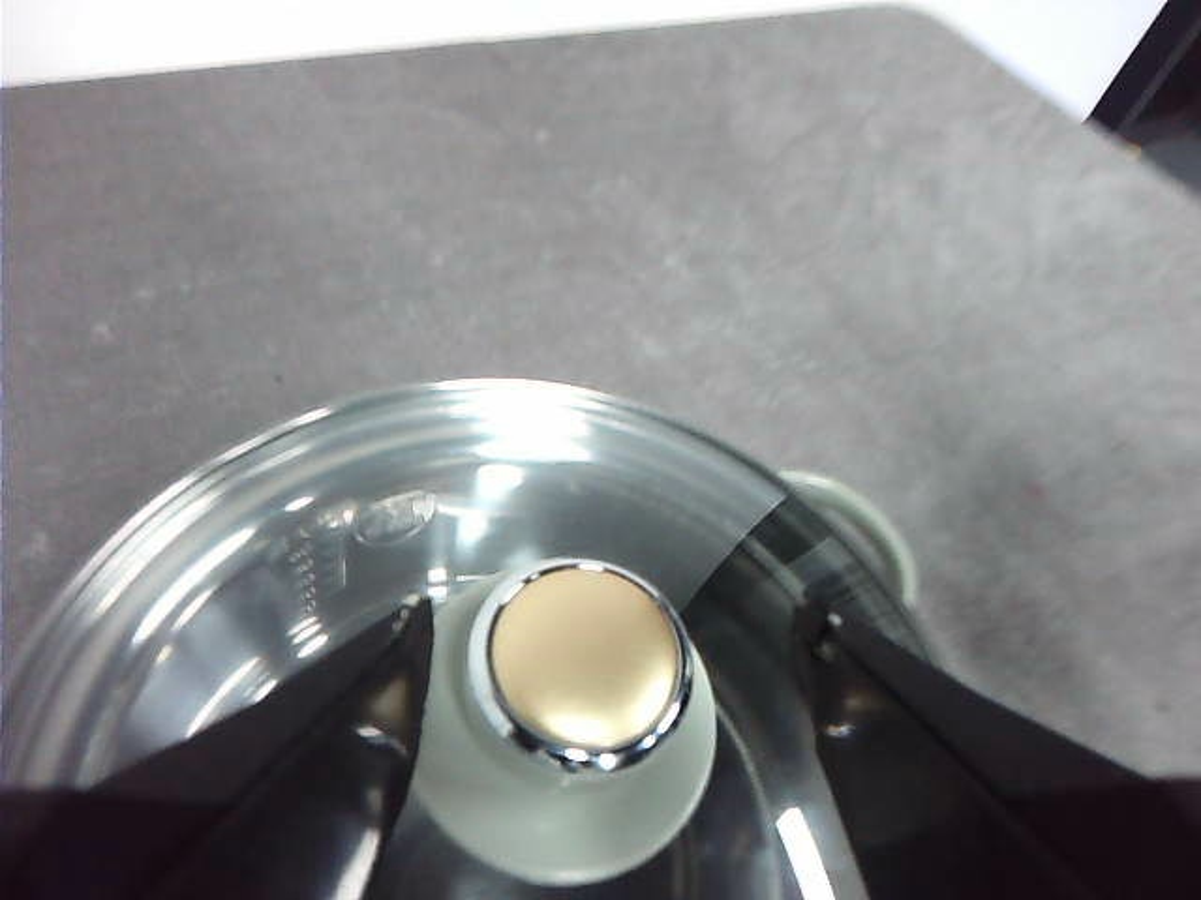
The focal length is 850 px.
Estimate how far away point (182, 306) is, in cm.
45.3
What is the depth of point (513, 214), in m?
0.562
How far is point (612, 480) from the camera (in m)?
0.282
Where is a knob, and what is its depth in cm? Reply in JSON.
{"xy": [586, 660], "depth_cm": 16.7}
